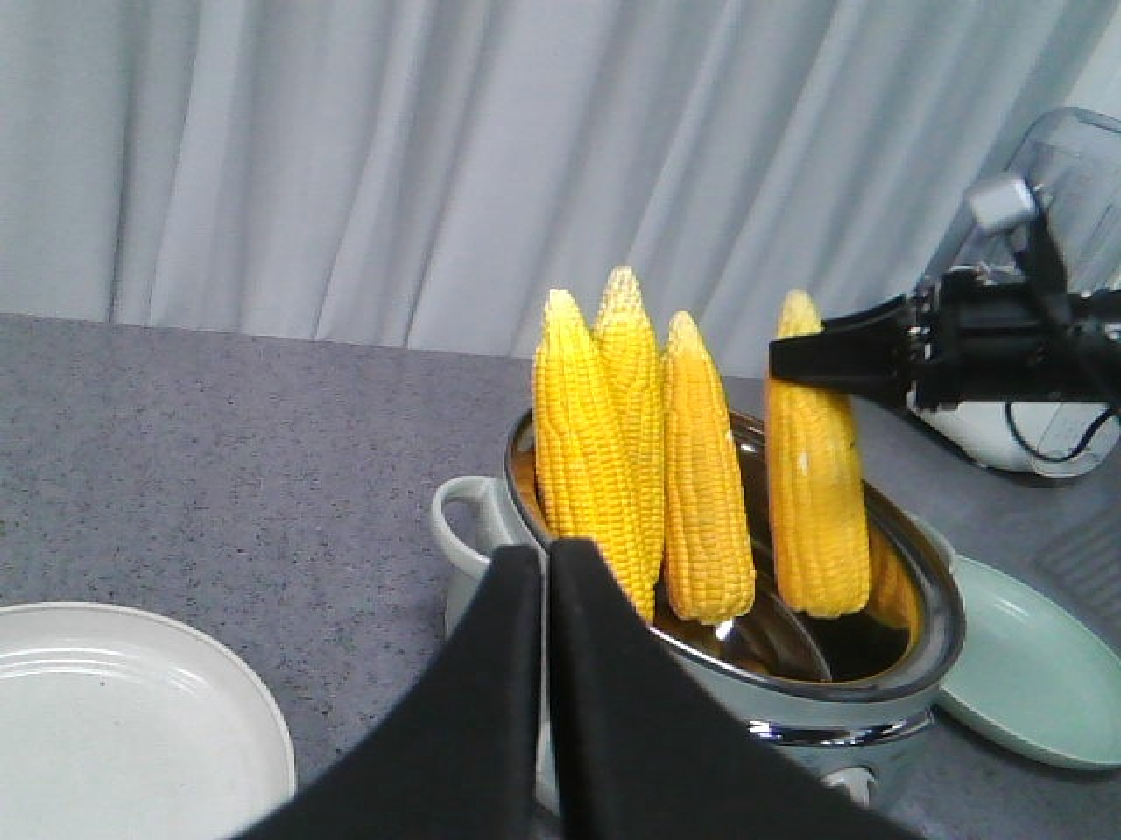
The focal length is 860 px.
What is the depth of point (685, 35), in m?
0.744
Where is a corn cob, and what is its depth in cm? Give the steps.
Pixel: (710, 569)
Edge pixels: (708, 354), (710, 623)
Size in pixels = sqrt((710 - 708)**2 + (623 - 354)**2) = 269 px
True size ~ 15.3 cm
Depth = focal length * true size / size in pixels = 860 * 15.3 / 269 = 48.9 cm
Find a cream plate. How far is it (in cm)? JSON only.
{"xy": [1034, 683], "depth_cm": 61.2}
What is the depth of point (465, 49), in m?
0.685
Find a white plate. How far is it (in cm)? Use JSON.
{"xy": [142, 734], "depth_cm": 38.4}
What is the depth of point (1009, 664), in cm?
62.3
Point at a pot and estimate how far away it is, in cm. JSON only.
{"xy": [838, 692], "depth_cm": 34.6}
